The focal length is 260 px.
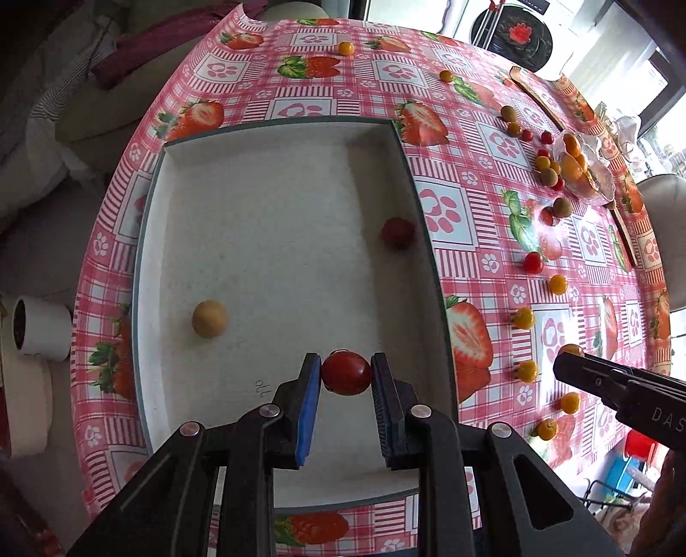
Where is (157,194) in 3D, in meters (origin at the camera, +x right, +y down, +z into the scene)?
(-0.158, -0.082, 0.171)

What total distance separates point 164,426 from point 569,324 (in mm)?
390

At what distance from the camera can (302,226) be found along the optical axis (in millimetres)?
199

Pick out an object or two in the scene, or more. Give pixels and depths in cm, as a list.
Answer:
- red tomato (346, 372): 10.5 cm
- white tray (275, 240): 19.4 cm

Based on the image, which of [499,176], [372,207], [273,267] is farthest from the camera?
[499,176]

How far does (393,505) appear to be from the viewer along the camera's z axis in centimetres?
15.8

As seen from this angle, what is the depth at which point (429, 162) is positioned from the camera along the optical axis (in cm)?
23.3

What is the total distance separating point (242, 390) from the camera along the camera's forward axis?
0.166 metres

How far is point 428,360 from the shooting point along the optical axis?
7.06 inches

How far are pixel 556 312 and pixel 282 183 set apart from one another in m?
0.295

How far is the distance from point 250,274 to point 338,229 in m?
0.075

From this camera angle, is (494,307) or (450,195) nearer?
(494,307)

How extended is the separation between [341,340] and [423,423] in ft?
0.381

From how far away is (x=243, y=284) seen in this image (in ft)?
0.602

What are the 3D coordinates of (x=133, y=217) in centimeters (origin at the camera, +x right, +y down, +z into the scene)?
(-19.0, -6.7, 17.4)

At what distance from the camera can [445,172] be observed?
23.3 centimetres

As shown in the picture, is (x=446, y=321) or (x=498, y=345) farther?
(x=498, y=345)

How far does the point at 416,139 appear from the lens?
23.9 centimetres
